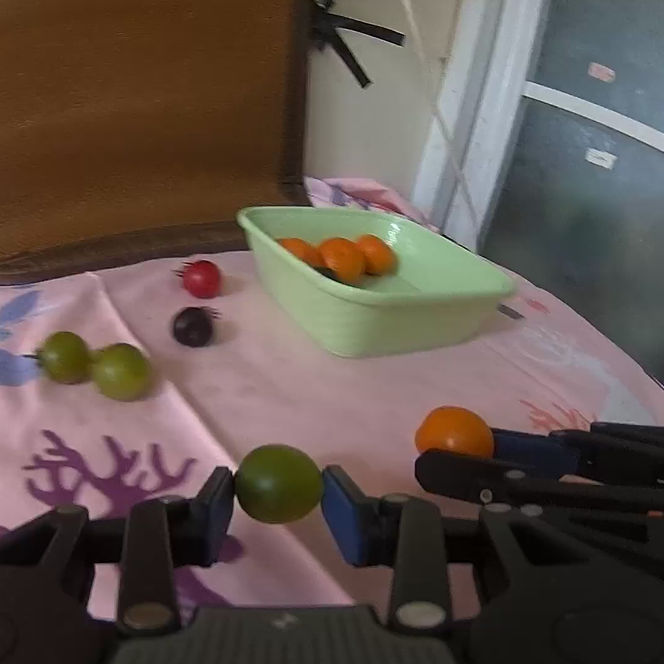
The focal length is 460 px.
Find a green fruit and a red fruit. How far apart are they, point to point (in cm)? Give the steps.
Green fruit: at (277, 483), depth ≈ 13.9 cm
Red fruit: at (202, 279), depth ≈ 31.1 cm
Offset in the image plane ≈ 11.1 cm
Depth offset = 31.1 - 13.9 = 17.2 cm
Total distance = sqrt(offset in the image plane^2 + depth offset^2) = sqrt(11.1^2 + 17.2^2) = 20.5 cm
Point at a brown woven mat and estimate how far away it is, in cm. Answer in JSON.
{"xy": [124, 106], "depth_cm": 35.1}
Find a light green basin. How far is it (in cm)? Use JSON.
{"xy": [396, 307], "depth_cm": 25.0}
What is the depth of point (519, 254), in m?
0.580
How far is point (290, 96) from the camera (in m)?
0.434
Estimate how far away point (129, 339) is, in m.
0.256
